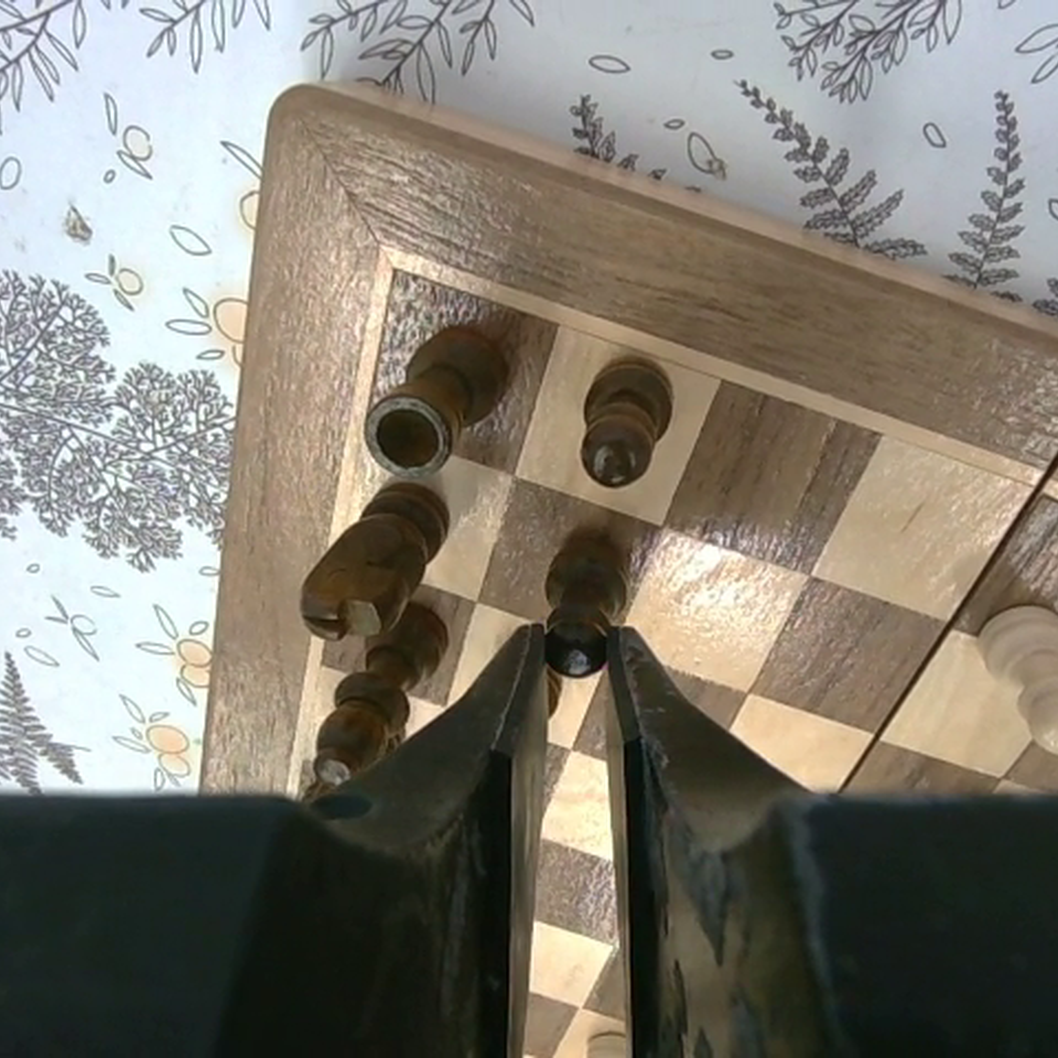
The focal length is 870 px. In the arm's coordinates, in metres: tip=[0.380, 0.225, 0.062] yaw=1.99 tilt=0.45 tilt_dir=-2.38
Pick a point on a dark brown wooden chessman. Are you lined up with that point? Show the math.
Dark brown wooden chessman: pixel (364, 578)
Spot straight below the gripper: (571, 650)
Offset right in the picture: about -0.033 m
Offset up in the picture: about 0.015 m
Picture right, in the arm's axes = (cos(yaw), sin(yaw)) = (cos(1.99), sin(1.99)) = (-0.407, 0.913)
Picture up, in the arm's axes = (-sin(yaw), cos(yaw)) = (-0.913, -0.407)
Move = offset right * picture right + offset up * picture up = -0.033 * (-0.407, 0.913) + 0.015 * (-0.913, -0.407) = (0.000, -0.036) m
Target = tip + move = (0.380, 0.225) + (0.000, -0.036) = (0.380, 0.189) m
Length of the move = sqrt(0.000^2 + (-0.036)^2) = 0.036 m
Lined up (within 0.02 m)? 0.036 >= 0.02, so no
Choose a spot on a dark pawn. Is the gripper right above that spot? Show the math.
Dark pawn: pixel (629, 397)
Spot straight below the gripper: (571, 650)
Offset right in the picture: about 0.008 m
Offset up in the picture: about 0.042 m
Picture right, in the arm's axes = (cos(yaw), sin(yaw)) = (cos(1.99), sin(1.99)) = (-0.407, 0.913)
Picture up, in the arm's axes = (-sin(yaw), cos(yaw)) = (-0.913, -0.407)
Move = offset right * picture right + offset up * picture up = 0.008 * (-0.407, 0.913) + 0.042 * (-0.913, -0.407) = (-0.042, -0.010) m
Target = tip + move = (0.380, 0.225) + (-0.042, -0.010) = (0.338, 0.215) m
Length of the move = sqrt((-0.042)^2 + (-0.010)^2) = 0.043 m
Lined up (within 0.02 m)? 0.043 >= 0.02, so no
